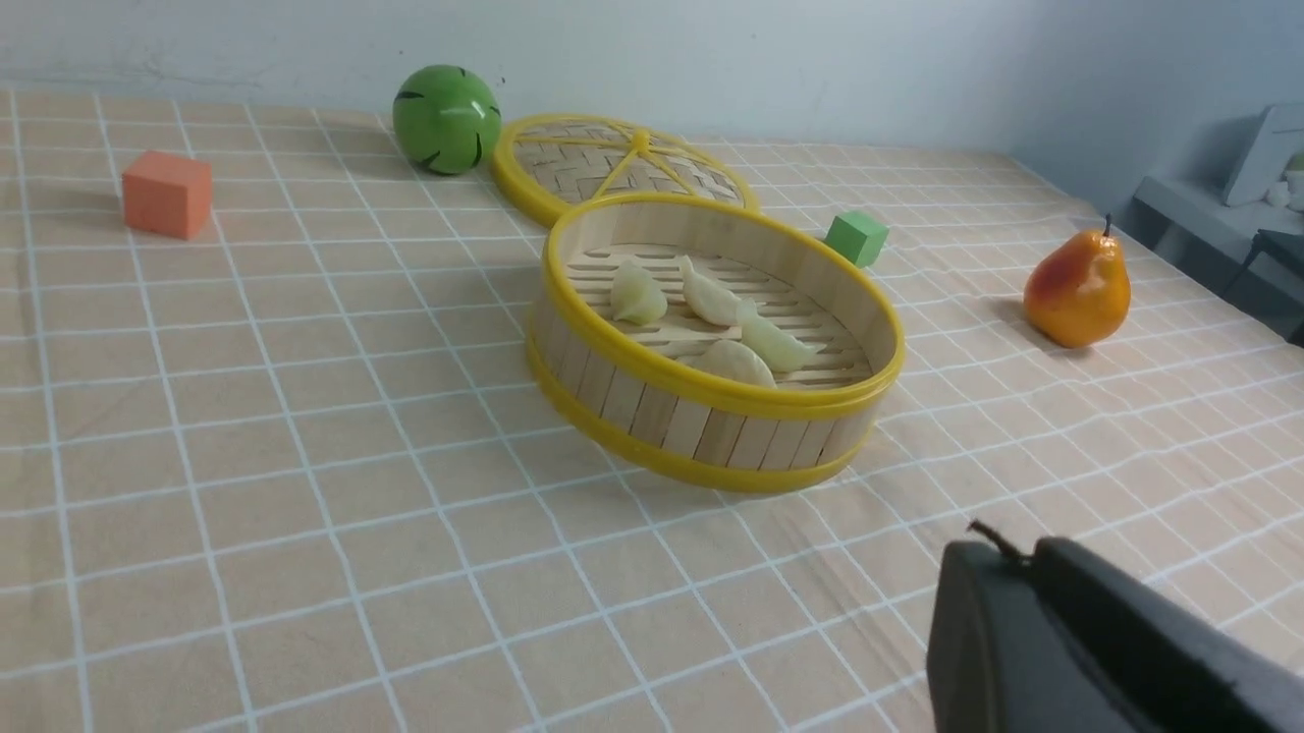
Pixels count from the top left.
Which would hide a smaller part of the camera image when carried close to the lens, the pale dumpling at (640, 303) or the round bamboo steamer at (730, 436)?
The pale dumpling.
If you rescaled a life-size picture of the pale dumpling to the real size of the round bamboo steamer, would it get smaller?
No.
